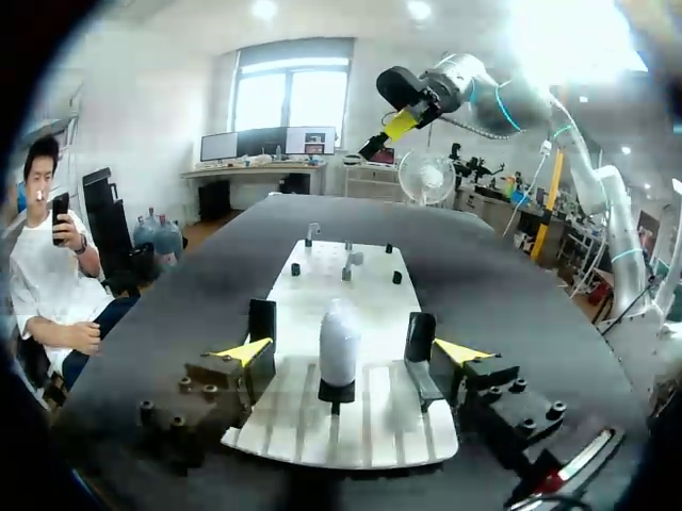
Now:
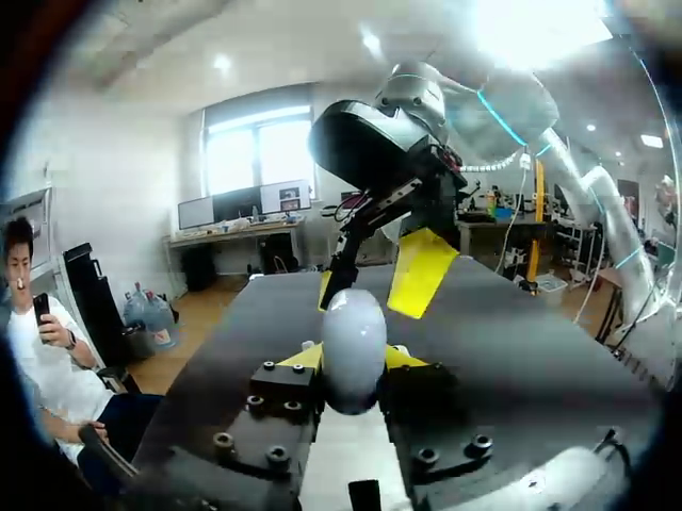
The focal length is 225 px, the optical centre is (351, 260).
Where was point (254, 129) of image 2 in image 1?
[288, 73]
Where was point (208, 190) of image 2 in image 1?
[234, 126]
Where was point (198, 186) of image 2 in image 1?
[225, 122]
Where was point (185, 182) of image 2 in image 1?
[212, 117]
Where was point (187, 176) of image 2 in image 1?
[214, 111]
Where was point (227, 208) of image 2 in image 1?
[251, 144]
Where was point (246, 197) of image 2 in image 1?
[272, 136]
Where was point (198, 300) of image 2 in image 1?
[209, 230]
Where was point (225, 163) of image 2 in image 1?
[255, 102]
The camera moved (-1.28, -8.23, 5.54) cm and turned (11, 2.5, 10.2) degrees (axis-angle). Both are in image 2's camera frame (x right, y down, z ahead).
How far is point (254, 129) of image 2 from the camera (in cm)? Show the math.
Same point in image 1: (288, 73)
Lens distortion: too large to triangulate
Estimated depth: about 238.6 cm
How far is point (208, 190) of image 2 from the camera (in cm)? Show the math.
Same point in image 1: (234, 126)
Lens distortion: too large to triangulate
Estimated depth: about 254.3 cm
